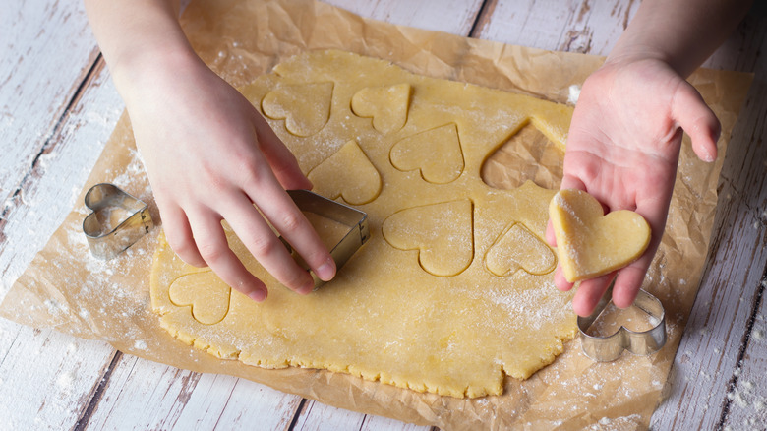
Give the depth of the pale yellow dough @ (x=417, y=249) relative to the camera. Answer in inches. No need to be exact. 26
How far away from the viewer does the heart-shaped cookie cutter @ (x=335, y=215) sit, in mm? 663
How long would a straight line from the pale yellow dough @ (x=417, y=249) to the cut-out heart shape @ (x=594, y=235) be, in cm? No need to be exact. 13
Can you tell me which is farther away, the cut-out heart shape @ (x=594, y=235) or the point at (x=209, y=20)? point at (x=209, y=20)
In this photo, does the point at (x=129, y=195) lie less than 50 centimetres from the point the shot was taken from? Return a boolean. false
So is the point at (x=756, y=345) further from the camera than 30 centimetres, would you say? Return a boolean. true
